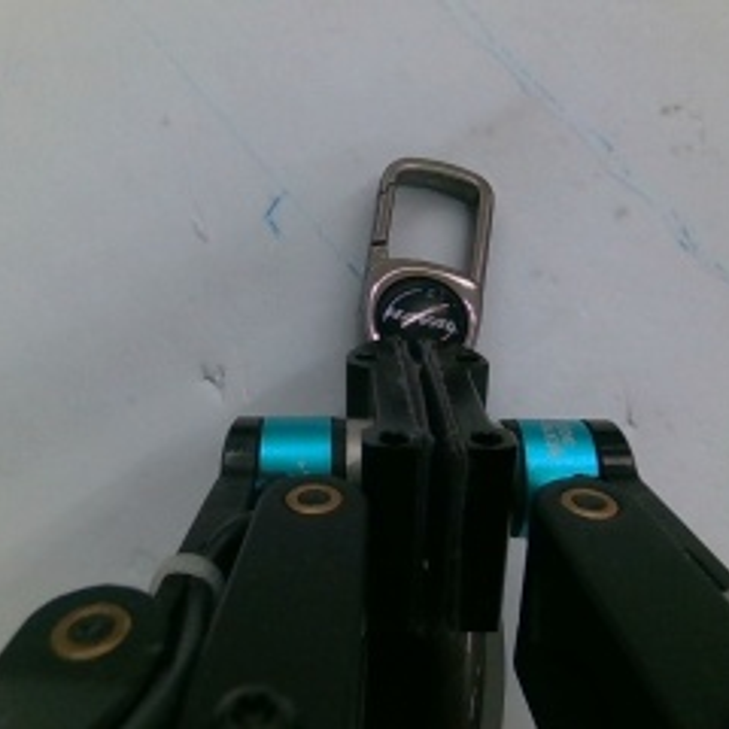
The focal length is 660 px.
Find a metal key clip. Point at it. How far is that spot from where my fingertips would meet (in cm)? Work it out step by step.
Where the fingertips would meet: pixel (403, 408), depth ≈ 11.4 cm
Metal key clip: pixel (426, 250), depth ≈ 12.4 cm
Forward = object depth − fingertip depth = 12.4 − 11.4 = 1.0 cm
Right of the fingertips ≈ 0.5 cm
Down from the fingertips ≈ -2.9 cm
Total distance = √(forward² + right² + down²) = √(1.0² + 0.5² + (-2.9)²) = 3.1 cm
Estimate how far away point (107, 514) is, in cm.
11.1
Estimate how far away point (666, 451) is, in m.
0.115
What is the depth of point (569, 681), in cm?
6.5
